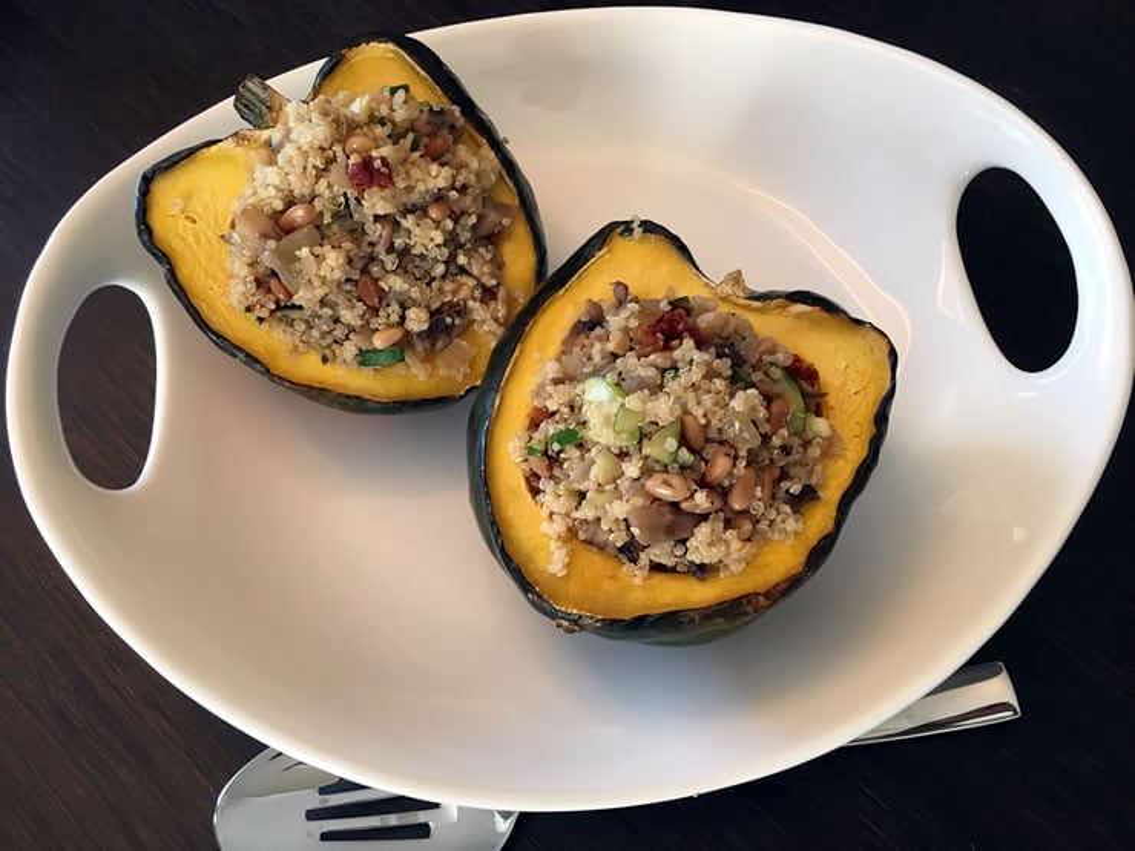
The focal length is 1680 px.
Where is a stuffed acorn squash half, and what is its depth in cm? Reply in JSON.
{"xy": [672, 439], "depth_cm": 48.1}
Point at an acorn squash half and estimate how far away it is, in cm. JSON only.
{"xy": [600, 571], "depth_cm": 49.4}
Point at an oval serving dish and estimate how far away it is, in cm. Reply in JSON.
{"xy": [422, 561], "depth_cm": 56.8}
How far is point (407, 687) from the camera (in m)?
0.541
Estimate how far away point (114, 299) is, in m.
0.629
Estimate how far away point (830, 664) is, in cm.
52.5
